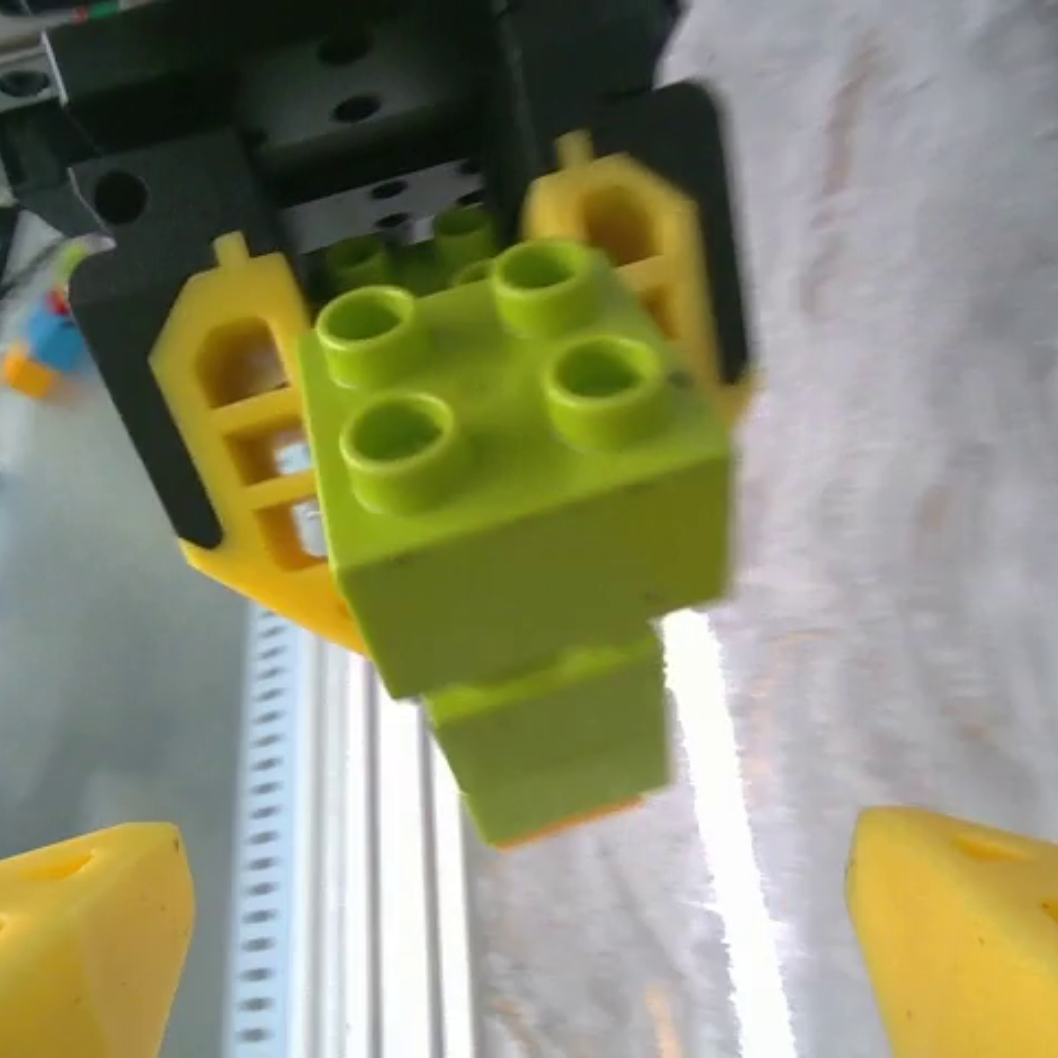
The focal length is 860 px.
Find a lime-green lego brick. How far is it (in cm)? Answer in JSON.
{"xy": [521, 457], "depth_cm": 7.0}
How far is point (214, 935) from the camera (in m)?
0.379
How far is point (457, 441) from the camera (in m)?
0.068
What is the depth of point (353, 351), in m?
0.076
